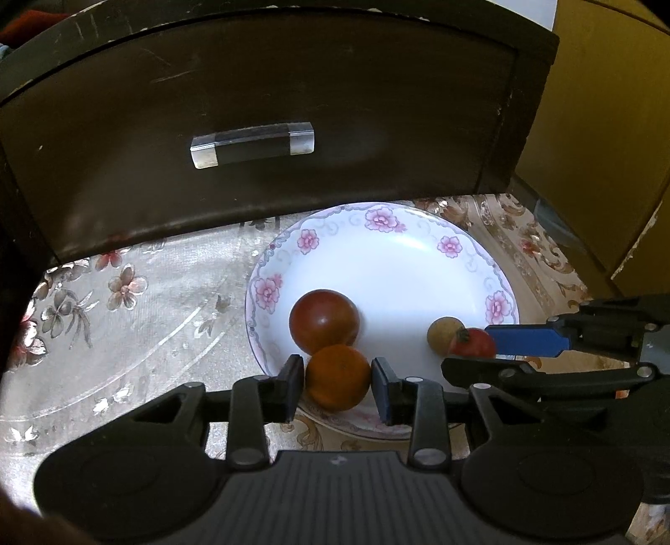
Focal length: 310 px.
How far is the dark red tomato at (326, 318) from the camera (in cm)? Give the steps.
True size ≈ 4.0 cm
Endpoints: (289, 329), (357, 311)
Size in pixels = √((357 − 289)² + (329 − 311)²) = 70 px
Depth = focal length × true size ÷ size in pixels = 310 × 4.0 ÷ 70 = 17.7 cm
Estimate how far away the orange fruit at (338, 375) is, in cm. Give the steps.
True size ≈ 3.2 cm
Endpoints: (337, 412), (339, 344)
Size in pixels = √((339 − 337)² + (412 − 344)²) = 68 px
Depth = focal length × true size ÷ size in pixels = 310 × 3.2 ÷ 68 = 14.6 cm
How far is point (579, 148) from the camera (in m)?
0.510
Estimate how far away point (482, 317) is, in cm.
20.4
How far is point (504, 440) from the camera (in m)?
0.060
